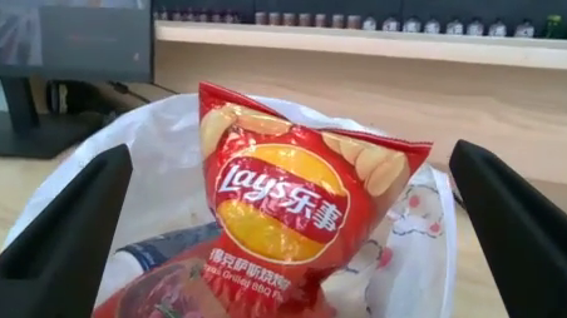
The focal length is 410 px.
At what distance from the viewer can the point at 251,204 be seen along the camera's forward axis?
20.2 cm

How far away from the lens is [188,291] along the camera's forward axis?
0.189 meters

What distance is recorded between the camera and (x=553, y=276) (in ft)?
0.266

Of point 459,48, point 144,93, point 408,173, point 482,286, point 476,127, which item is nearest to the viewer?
point 408,173

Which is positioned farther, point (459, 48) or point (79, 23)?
point (79, 23)

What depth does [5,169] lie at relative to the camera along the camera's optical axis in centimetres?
52.7

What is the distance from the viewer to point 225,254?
18.9cm

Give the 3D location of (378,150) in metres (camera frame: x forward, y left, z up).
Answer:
(0.255, -0.058, 0.004)

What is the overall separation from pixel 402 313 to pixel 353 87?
389 mm

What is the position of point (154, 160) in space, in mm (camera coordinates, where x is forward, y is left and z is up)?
(288, 91, -2)

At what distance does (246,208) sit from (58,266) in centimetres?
12.8

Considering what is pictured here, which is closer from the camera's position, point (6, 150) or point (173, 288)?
point (173, 288)

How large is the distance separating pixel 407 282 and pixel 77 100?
0.686 metres

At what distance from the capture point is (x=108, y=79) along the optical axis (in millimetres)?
581

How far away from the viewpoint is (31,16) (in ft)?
1.881

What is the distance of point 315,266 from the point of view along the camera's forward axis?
20.7cm

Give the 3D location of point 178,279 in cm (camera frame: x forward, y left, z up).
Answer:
(19.6, 5.1, -5.9)

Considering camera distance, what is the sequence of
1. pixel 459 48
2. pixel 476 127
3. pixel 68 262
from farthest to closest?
pixel 476 127
pixel 459 48
pixel 68 262

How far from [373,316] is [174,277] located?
133 millimetres

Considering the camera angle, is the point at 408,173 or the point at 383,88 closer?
the point at 408,173

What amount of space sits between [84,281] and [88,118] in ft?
2.212

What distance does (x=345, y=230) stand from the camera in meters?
0.226

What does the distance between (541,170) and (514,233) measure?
518mm
